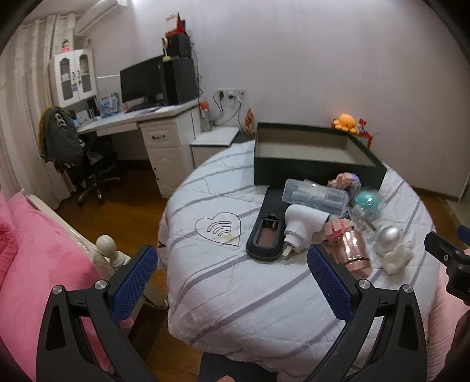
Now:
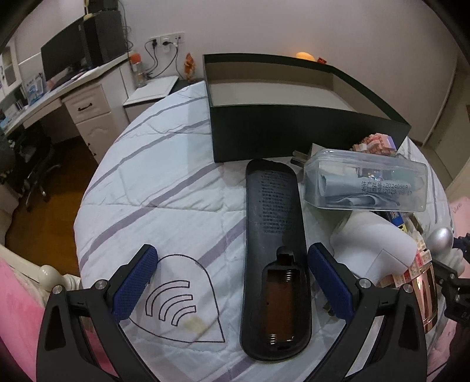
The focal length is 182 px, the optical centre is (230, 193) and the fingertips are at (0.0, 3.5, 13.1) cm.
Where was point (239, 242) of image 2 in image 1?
[257, 213]
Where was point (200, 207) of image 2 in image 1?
[242, 199]
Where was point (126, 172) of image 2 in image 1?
[208, 181]
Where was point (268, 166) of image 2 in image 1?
[278, 188]
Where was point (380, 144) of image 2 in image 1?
[343, 177]
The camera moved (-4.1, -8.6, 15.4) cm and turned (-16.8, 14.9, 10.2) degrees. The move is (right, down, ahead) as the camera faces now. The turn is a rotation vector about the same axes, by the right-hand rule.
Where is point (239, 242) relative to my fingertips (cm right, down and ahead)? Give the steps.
Match in image 1: (257, 213)
Lens distortion: small
Without the rotation = (257, 213) rotated by (16.8, -14.9, -10.2) degrees = (208, 158)
Parallax in y = 158 - 242 = -84 px
Pixels from centre = 158 - 193 = -35 px
Depth = (focal length * move down - pixels from centre * move ahead) / parallax = (182 * (-8.6) - (-35) * 15.4) / (-84) = (-1565.2 - (-539)) / (-84) = -1026.2 / (-84) = 12.2 cm
Right of the camera = (x - centre x) * depth / focal length = (239 - 230) * 12.2 / 182 = 0.6 cm
Down from the camera = (y - centre y) * depth / focal length = (242 - 193) * 12.2 / 182 = 3.3 cm
Offset = (right, down, depth) - fingertips = (0.6, 3.3, 12.2) - (0.0, 3.5, 13.1) = (0.6, -0.2, -0.9) cm
Would closing now pinch that exact spot? yes
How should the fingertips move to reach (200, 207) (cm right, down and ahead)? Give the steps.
Match in image 1: (242, 199)
Lens distortion: small
Without the rotation = (242, 199) rotated by (16.8, -14.9, -10.2) degrees = (190, 146)
Parallax in y = 146 - 207 = -61 px
Pixels from centre = 146 - 193 = -47 px
Depth = (focal length * move down - pixels from centre * move ahead) / parallax = (182 * (-8.6) - (-47) * 15.4) / (-61) = (-1565.2 - (-723.8)) / (-61) = -841.4 / (-61) = 13.8 cm
Right of the camera = (x - centre x) * depth / focal length = (200 - 230) * 13.8 / 182 = -2.3 cm
Down from the camera = (y - centre y) * depth / focal length = (207 - 193) * 13.8 / 182 = 1.1 cm
Offset = (right, down, depth) - fingertips = (-2.3, 1.1, 13.8) - (0.0, 3.5, 13.1) = (-2.3, -2.4, 0.7) cm
Would closing now pinch that exact spot? no
